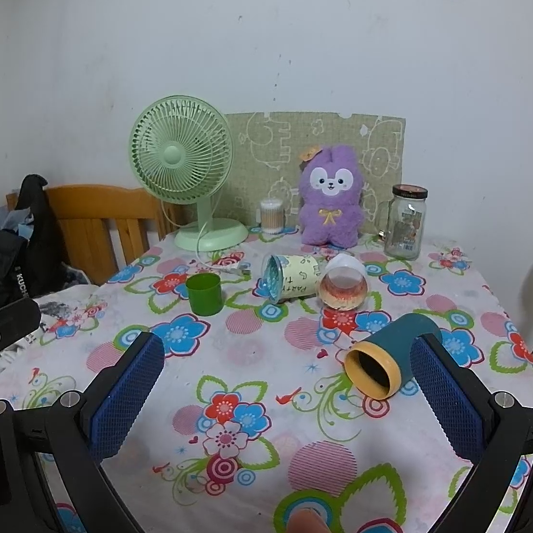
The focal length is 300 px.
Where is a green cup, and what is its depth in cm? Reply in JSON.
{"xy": [204, 287], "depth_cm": 43.7}
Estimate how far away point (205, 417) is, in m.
0.25
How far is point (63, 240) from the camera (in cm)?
88.4
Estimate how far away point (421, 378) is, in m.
0.10
